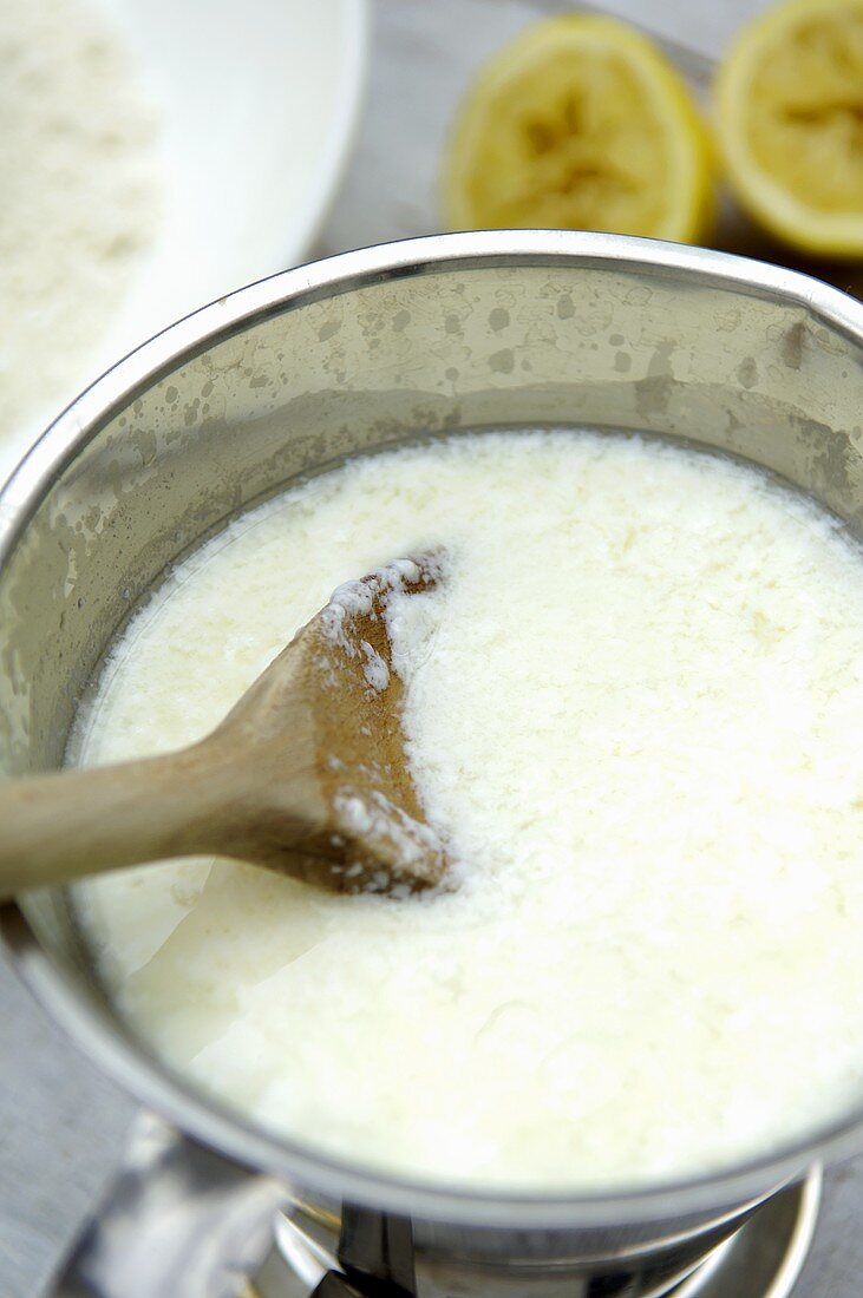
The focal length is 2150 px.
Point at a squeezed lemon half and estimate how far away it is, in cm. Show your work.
Location: (579, 139)
Edge pixels: (455, 126), (711, 150)
Apparent size = √((711 − 455)² + (150 − 126)²) = 257 px
Physical size ≈ 6.0 cm
Distance = focal length × physical size ÷ apparent size = 2150 × 6.0 ÷ 257 = 50.2 cm
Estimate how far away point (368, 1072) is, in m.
0.340
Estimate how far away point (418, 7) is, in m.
0.553
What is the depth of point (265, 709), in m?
0.347
